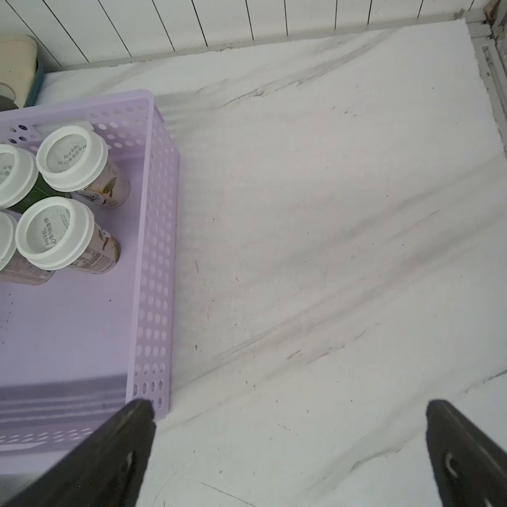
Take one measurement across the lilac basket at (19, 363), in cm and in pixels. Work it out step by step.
Real size ≈ 34.4 cm
Edges: (36, 106), (36, 470)
Apparent size = 470 − 106 = 364 px
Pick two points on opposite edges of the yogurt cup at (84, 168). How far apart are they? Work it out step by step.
Real size ≈ 6.4 cm
Edges: (76, 192), (97, 134)
Apparent size = √((97 − 76)² + (192 − 134)²) = 62 px
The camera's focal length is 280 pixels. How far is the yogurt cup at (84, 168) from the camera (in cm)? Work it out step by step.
Distance from the camera = focal length × real size / apparent size = 280 × 6.4 / 62 = 28.9 cm
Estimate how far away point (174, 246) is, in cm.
34.3
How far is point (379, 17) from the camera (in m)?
0.443
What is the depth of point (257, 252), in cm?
33.6
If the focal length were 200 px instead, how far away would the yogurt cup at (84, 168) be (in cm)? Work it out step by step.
Distance from the camera = focal length × real size / apparent size = 200 × 6.4 / 62 = 20.6 cm
